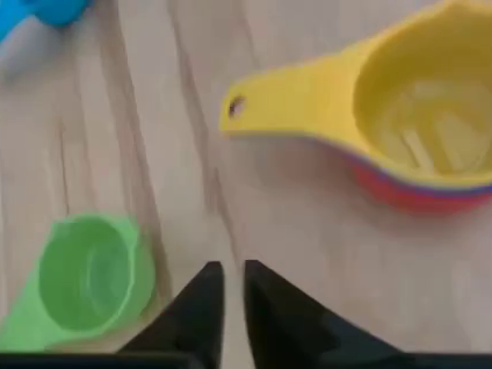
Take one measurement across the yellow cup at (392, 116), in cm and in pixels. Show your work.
Real size ≈ 6.5 cm
Opposite edges: (392, 28), (392, 181)
Size in pixels = 181 − 28 = 153 px
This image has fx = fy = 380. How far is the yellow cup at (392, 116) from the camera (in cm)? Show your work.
Depth = focal length × real size / size in pixels = 380 × 6.5 / 153 = 16.1 cm
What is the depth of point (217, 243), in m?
0.232
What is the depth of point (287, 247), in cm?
21.5
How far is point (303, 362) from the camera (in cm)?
6.3
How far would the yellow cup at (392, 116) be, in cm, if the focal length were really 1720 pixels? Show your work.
Depth = focal length × real size / size in pixels = 1720 × 6.5 / 153 = 73.1 cm
